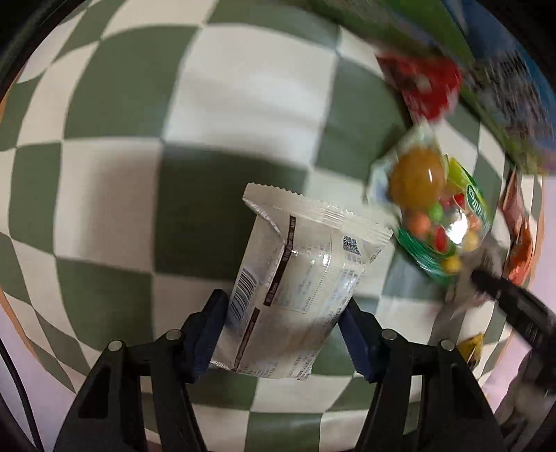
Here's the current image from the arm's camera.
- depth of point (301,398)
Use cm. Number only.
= 14.2
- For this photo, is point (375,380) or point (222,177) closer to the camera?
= point (375,380)
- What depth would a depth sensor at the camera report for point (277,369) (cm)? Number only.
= 10.2
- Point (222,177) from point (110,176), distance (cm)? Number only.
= 6.4
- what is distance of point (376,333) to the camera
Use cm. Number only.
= 7.8
